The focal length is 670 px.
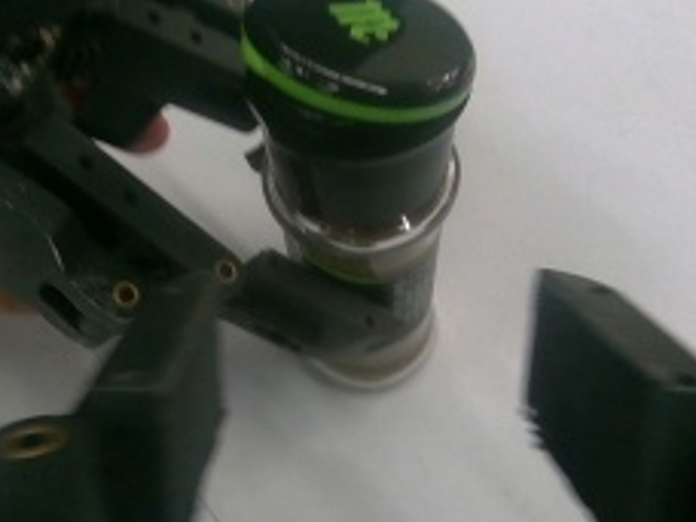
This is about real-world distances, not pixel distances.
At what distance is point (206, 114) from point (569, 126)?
0.146 metres

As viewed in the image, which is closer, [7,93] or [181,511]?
[181,511]

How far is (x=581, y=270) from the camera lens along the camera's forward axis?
0.713 feet

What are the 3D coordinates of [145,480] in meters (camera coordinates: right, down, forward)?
(-0.022, 0.024, 0.070)

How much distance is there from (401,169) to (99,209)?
5.5cm

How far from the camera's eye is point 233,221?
233mm

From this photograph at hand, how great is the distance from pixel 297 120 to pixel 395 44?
2.0 centimetres

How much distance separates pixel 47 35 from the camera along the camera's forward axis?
0.378ft

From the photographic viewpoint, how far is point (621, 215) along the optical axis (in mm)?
229

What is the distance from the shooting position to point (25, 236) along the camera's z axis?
108 millimetres

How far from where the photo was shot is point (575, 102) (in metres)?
0.258

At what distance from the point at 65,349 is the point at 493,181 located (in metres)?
0.155

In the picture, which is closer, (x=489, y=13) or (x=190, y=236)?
(x=190, y=236)

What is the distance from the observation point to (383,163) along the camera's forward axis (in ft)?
0.376

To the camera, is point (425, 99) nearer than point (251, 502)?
Yes

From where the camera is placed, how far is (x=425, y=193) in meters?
0.129

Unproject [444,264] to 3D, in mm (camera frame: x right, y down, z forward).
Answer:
(31, 1, 221)

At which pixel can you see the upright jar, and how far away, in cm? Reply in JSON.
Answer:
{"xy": [361, 178], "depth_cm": 11.8}
